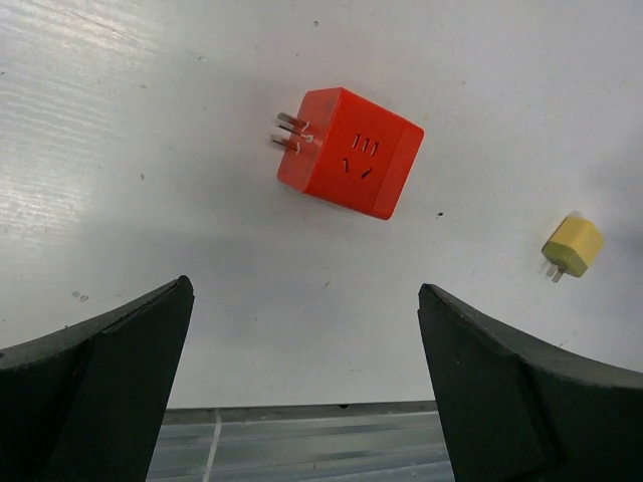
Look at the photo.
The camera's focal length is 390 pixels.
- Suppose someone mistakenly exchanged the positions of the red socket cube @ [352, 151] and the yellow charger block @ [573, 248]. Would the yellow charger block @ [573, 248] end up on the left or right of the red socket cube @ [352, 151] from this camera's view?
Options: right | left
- left
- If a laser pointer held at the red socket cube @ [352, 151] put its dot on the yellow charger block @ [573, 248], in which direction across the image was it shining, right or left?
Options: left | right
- right
